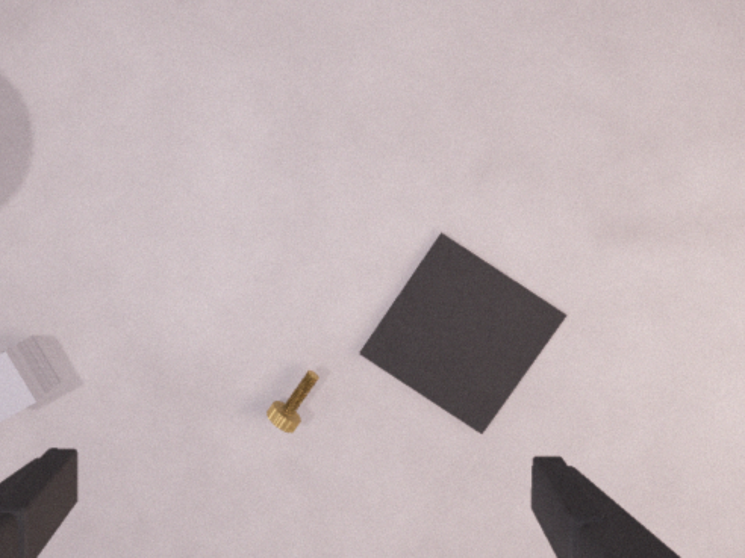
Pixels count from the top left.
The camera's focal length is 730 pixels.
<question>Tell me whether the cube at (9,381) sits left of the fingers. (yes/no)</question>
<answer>yes</answer>
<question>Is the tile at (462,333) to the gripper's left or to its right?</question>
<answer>right</answer>
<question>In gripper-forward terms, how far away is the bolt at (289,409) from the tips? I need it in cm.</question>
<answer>25.0 centimetres</answer>
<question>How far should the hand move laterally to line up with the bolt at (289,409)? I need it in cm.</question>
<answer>left: 2.0 centimetres</answer>
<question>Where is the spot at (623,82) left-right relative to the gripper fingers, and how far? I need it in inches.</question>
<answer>right: 6.4 inches</answer>
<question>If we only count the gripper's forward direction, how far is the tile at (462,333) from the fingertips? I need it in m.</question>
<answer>0.254 metres</answer>
